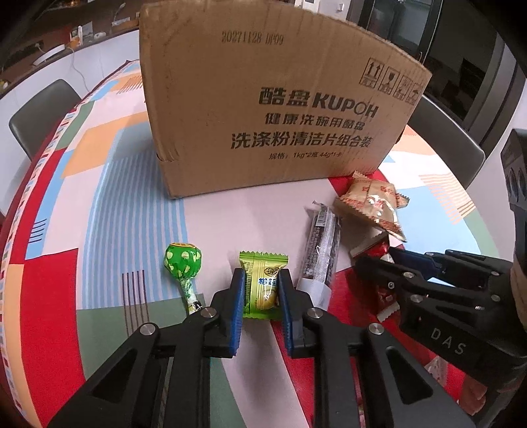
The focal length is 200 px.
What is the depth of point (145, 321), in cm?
10.7
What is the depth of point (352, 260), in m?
0.153
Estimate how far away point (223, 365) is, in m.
0.101
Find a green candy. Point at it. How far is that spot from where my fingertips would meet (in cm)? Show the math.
Where the fingertips would meet: at (260, 276), depth ≈ 13.1 cm
Green candy: at (263, 285), depth ≈ 11.7 cm
Forward = object depth - fingertip depth = 11.7 - 13.1 = -1.4 cm
Right of the fingertips ≈ 0.2 cm
Down from the fingertips ≈ 0.2 cm
Straight-line distance = √(forward² + right² + down²) = √((-1.4)² + 0.2² + 0.2²) = 1.4 cm
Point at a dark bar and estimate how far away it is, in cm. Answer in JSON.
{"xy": [320, 246], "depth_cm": 14.1}
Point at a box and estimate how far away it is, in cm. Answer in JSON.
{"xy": [273, 108], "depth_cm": 11.3}
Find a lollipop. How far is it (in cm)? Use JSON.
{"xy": [182, 265], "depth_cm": 11.3}
